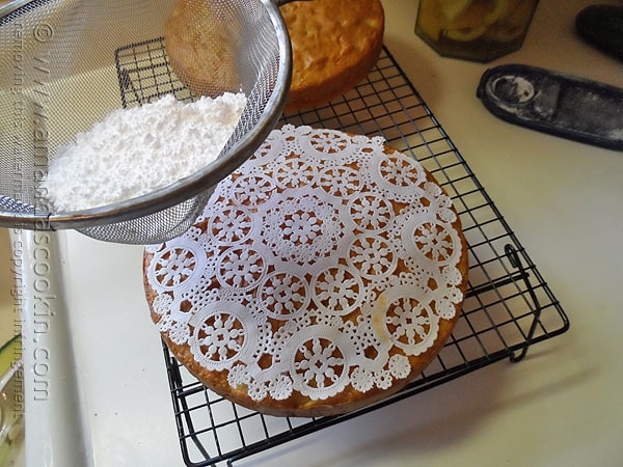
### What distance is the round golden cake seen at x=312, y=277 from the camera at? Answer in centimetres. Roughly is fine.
52 cm

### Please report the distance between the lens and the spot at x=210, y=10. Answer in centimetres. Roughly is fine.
59 cm

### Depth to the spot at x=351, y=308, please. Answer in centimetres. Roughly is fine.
51 cm

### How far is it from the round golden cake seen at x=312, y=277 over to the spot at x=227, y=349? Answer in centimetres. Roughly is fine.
7 cm

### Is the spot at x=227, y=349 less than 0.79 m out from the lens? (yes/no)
yes

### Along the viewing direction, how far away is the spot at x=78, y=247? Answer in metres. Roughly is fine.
0.64 m

